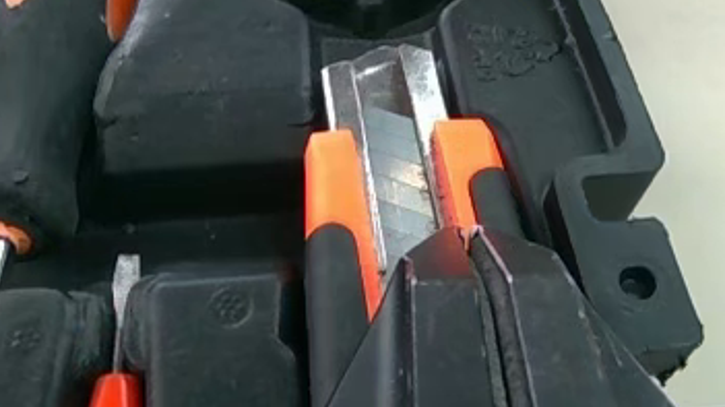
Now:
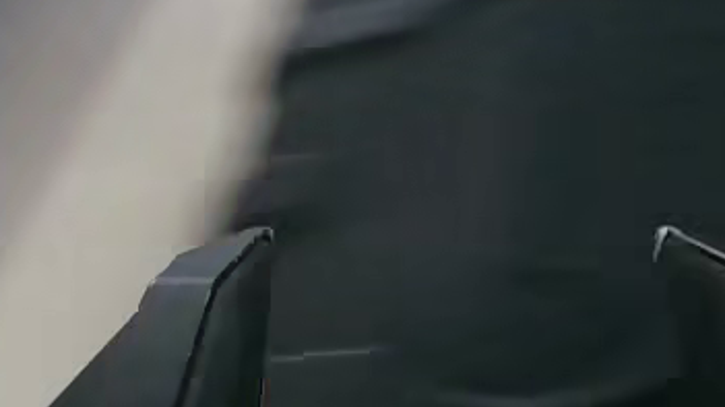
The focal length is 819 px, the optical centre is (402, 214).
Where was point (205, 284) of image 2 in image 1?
on the gripper
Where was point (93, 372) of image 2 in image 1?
on the gripper
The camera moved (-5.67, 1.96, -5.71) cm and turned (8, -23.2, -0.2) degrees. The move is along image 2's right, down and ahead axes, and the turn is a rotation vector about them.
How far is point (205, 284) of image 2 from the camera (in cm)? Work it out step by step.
In image 1: it moves with the camera, so can't triangulate
Depth by eye ≈ 7.9 cm
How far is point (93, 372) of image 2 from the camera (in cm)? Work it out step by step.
In image 1: it moves with the camera, so can't triangulate
Depth by eye ≈ 7.0 cm
